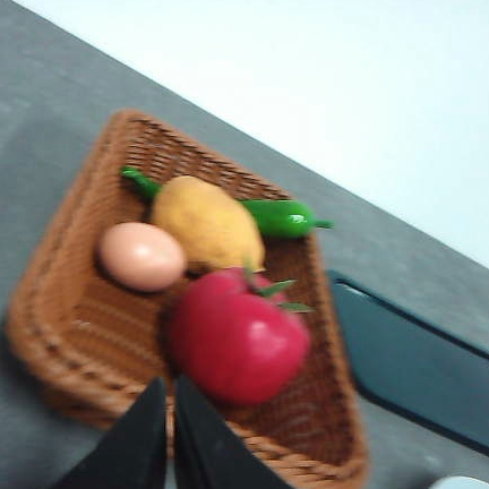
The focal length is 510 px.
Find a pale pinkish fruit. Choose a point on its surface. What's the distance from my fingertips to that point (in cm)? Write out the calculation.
Where the fingertips would meet: pixel (174, 392), depth ≈ 12.3 cm
Pale pinkish fruit: pixel (140, 255), depth ≈ 32.5 cm
Forward = object depth - fingertip depth = 32.5 - 12.3 = 20.2 cm
Right of the fingertips ≈ -2.0 cm
Down from the fingertips ≈ -3.8 cm
Distance = √(forward² + right² + down²) = √(20.2² + (-2.0)² + (-3.8)²) = 20.7 cm
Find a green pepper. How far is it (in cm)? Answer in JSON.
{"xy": [281, 215], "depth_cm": 41.8}
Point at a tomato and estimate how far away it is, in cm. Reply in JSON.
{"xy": [238, 340], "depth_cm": 26.7}
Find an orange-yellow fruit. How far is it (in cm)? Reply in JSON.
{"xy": [209, 221], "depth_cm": 35.9}
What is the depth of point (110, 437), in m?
0.093
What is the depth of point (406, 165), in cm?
77.5
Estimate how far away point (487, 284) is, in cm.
81.5
